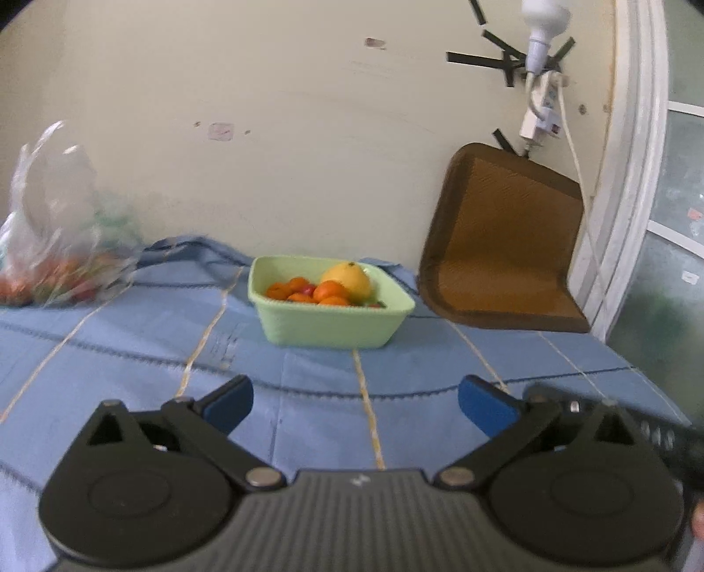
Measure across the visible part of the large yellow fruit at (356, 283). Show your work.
Physical size: about 5.9 cm
Edges: (330, 268), (371, 292)
Apparent size = sqrt((371 - 330)^2 + (292 - 268)^2) = 48 px
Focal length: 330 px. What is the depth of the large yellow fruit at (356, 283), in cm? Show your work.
Distance = focal length * physical size / apparent size = 330 * 5.9 / 48 = 40.6 cm
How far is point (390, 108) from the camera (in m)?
0.423
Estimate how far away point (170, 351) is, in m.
0.266
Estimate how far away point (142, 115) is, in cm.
33.8
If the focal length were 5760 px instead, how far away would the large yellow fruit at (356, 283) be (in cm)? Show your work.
Distance = focal length * physical size / apparent size = 5760 * 5.9 / 48 = 708.0 cm
